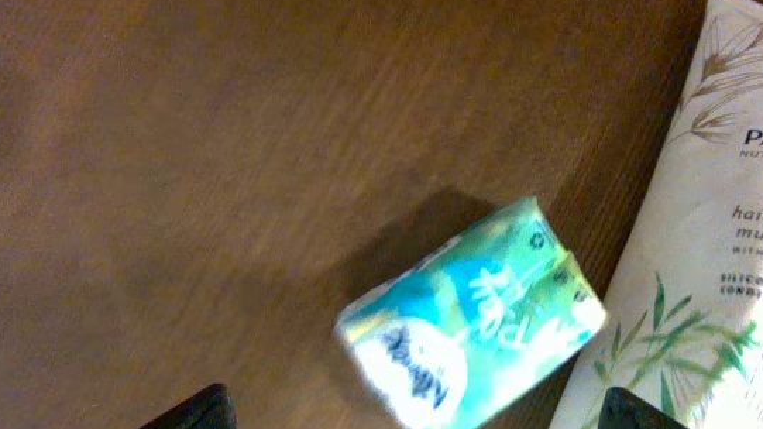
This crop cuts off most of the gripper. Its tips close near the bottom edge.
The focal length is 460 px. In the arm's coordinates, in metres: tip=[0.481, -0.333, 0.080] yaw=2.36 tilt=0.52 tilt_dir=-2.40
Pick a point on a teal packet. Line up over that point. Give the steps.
Teal packet: pixel (457, 335)
Where the gripper would land: (410, 370)
Gap right in the image ≈ 0.015 m
Gap up in the image ≈ 0.011 m
Image right, in the arm's axes = (cos(yaw), sin(yaw)) = (cos(2.36), sin(2.36)) = (-0.710, 0.704)
Image up, in the arm's axes = (-sin(yaw), cos(yaw)) = (-0.704, -0.710)
Move = gap right · image right + gap up · image up = 0.015 · (-0.710, 0.704) + 0.011 · (-0.704, -0.710) = (-0.018, 0.003) m
New position = tip + move = (0.481, -0.333) + (-0.018, 0.003) = (0.463, -0.330) m
Distance to move = √((-0.018)² + 0.003²) = 0.018 m
Already lined up (within 0.02 m)? 0.018 < 0.02, so yes
